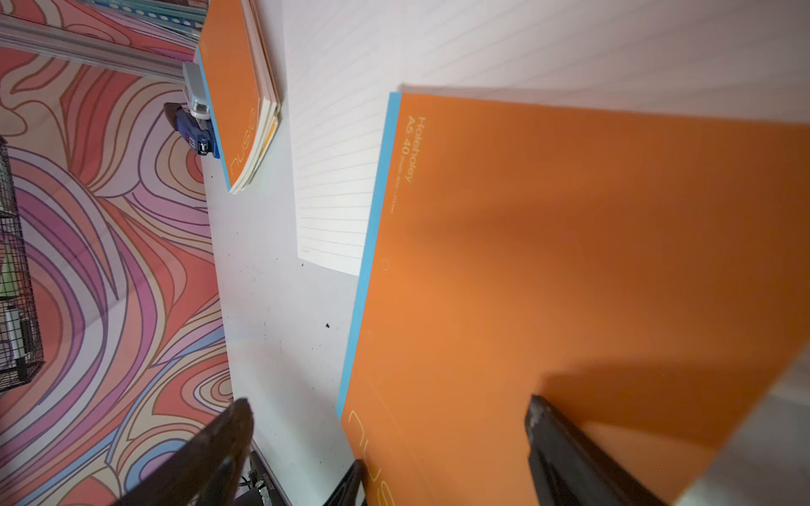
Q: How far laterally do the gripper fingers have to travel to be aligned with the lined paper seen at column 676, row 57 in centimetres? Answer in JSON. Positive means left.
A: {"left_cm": -7.3}
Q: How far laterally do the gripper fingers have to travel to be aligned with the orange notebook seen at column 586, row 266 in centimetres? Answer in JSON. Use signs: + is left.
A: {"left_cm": -6.1}
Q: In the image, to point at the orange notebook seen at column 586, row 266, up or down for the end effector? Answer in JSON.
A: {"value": "up"}
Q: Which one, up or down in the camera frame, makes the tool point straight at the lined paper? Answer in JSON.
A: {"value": "up"}
